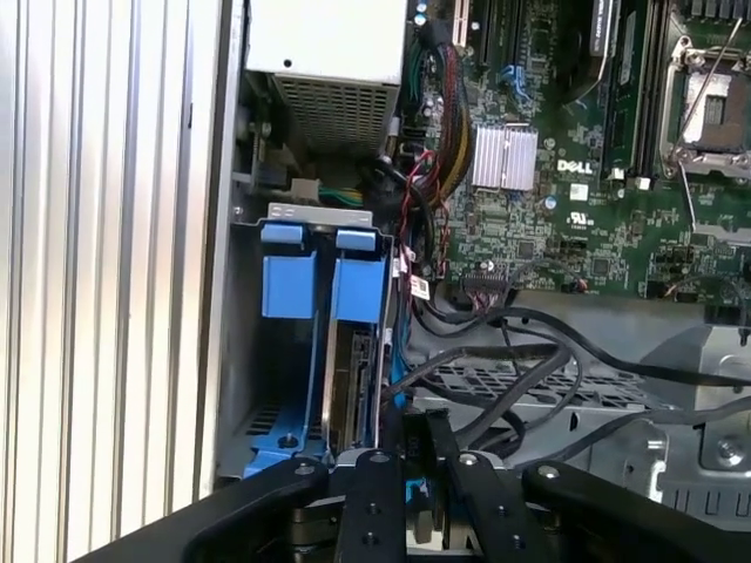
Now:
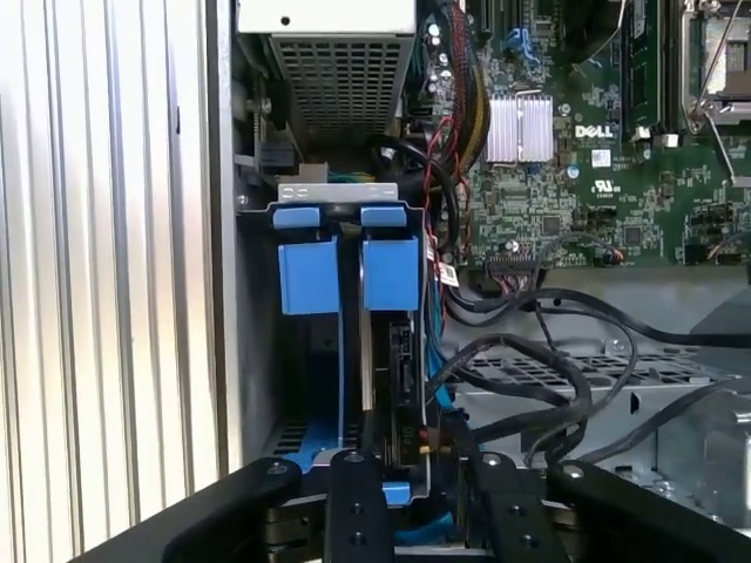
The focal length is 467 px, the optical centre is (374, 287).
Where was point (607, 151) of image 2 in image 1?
[585, 186]
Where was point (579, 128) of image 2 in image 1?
[561, 162]
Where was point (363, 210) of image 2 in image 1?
[339, 233]
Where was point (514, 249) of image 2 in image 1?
[489, 268]
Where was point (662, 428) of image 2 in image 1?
[595, 446]
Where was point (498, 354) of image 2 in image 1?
[464, 363]
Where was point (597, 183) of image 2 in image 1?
[573, 215]
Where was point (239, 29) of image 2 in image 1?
[247, 67]
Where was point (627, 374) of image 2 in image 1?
[570, 395]
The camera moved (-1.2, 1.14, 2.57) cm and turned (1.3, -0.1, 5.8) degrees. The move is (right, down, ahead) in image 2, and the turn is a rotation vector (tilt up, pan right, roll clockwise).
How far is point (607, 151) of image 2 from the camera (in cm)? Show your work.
Match in image 1: (585, 186)
Lens distortion: small
Without the rotation = (585, 186) rotated by (-1.3, 0.1, -5.8) degrees = (574, 176)
Shift in x = 574 - 607 = -33 px
Pixels from centre = 574 - 374 = 200 px
Depth = (focal length · move right - pixels from centre · move ahead) / shift = (467 · (-1.2) - 200 · 2.57) / (-33) = (-560.4 - 514) / (-33) = -1074.4 / (-33) = 32.6 cm
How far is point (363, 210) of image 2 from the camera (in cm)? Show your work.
Match in image 1: (339, 233)
Lens distortion: small
Without the rotation = (339, 233) rotated by (-1.3, 0.1, -5.8) degrees = (335, 247)
Shift in y = 247 - 210 = 37 px
Pixels from centre = 247 - 287 = -40 px
Depth = (focal length · move down - pixels from centre · move ahead) / shift = (467 · 1.14 - (-40) · 2.57) / 37 = (532.38 - (-102.8)) / 37 = 635.18 / 37 = 17.2 cm
